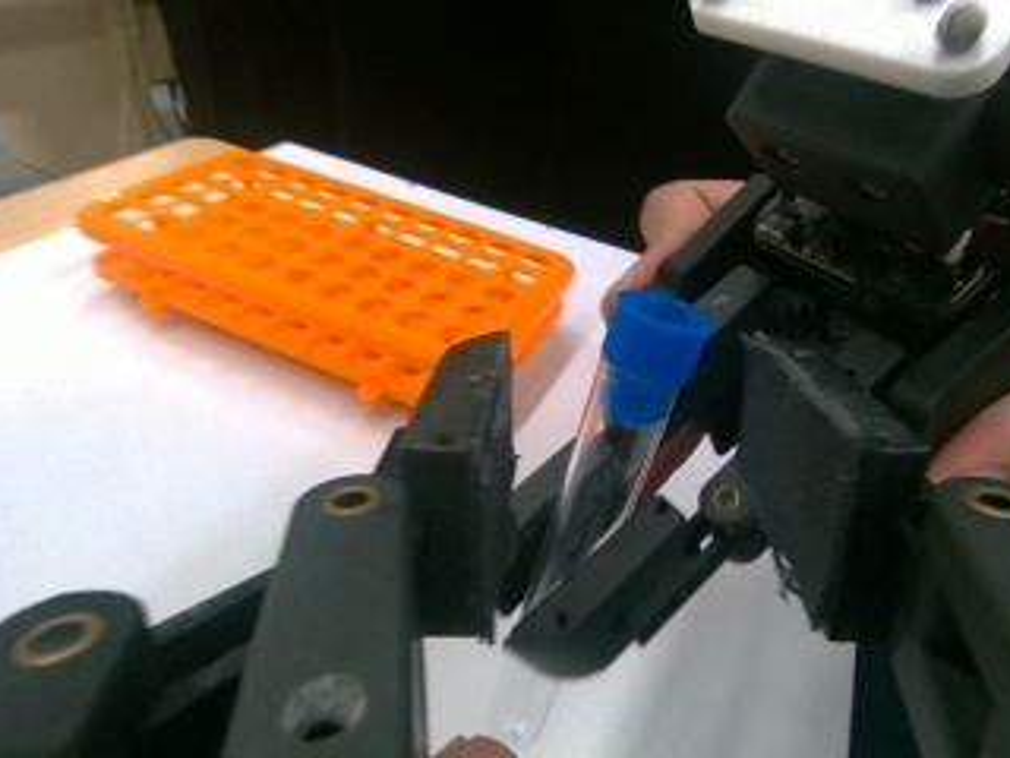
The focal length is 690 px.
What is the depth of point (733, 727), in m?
0.237
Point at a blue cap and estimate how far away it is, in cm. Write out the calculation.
Position in the image: (658, 333)
Opposite edges: (619, 422), (671, 297)
Span in the image = √((671 − 619)² + (422 − 297)²) = 135 px
Actual span ≈ 2.2 cm
Depth = focal length × actual span ÷ span in the image = 690 × 2.2 ÷ 135 = 11.2 cm
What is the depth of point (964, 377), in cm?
12.5
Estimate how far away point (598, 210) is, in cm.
112.5
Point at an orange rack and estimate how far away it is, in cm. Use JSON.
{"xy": [348, 276], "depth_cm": 34.0}
